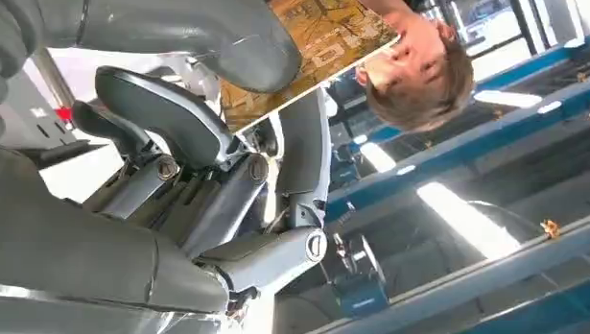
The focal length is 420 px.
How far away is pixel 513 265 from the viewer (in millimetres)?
2358

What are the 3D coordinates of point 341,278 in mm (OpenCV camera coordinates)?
(251, 610, 2297)

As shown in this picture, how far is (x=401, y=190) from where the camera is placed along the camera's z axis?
13.785 ft

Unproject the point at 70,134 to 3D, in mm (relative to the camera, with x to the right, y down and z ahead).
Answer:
(-734, -105, 1339)

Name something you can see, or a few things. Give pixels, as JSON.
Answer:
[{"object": "card", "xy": [304, 43]}]

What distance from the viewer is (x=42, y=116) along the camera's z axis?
127.3cm

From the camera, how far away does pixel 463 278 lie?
7.854ft

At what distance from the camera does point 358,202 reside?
418.3cm

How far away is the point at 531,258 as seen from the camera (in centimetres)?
234.1

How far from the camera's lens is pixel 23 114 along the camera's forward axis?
1201 millimetres

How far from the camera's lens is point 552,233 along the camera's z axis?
7.807 feet
